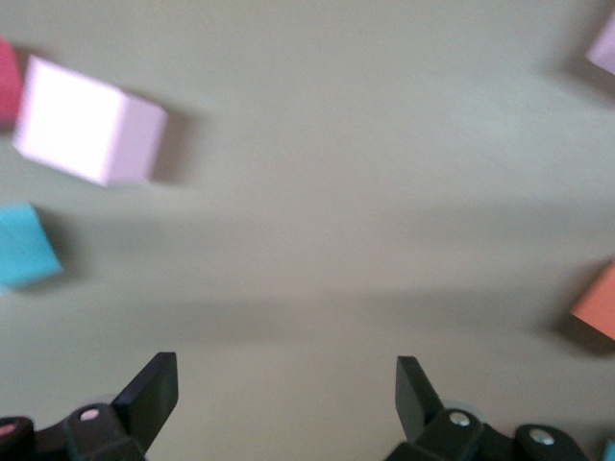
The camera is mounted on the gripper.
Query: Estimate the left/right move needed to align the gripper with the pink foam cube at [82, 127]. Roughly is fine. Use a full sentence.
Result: Lining my fingers up with the pink foam cube at [82, 127] takes a sideways move of 14 cm to the left.
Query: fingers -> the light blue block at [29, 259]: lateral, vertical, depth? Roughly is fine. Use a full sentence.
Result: I can touch the light blue block at [29, 259] with my fingertips by moving 21 cm to the left, 3 cm up and 13 cm forward.
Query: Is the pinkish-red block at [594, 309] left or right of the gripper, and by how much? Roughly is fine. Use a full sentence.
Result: The left/right gap between the gripper fingers and the pinkish-red block at [594, 309] measures 24 cm to the right.
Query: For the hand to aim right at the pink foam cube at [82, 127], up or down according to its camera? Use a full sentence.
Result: Seen from the hand camera, aiming at the pink foam cube at [82, 127] calls for a shift up.
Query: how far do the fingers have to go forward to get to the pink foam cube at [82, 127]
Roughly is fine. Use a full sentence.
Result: Along where the gripper points, the separation between its tips and the pink foam cube at [82, 127] is 8 cm.
